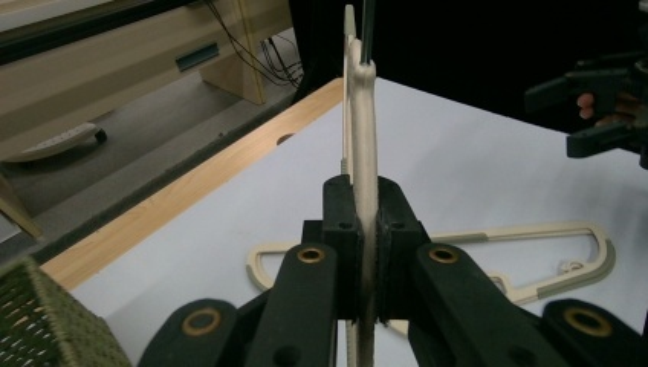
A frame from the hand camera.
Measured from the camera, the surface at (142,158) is 1.57 m away.
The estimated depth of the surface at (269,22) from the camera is 1.66 m.
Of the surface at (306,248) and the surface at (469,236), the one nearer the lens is the surface at (306,248).
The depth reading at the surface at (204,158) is 1.53 m.
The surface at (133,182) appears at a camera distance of 1.45 m.
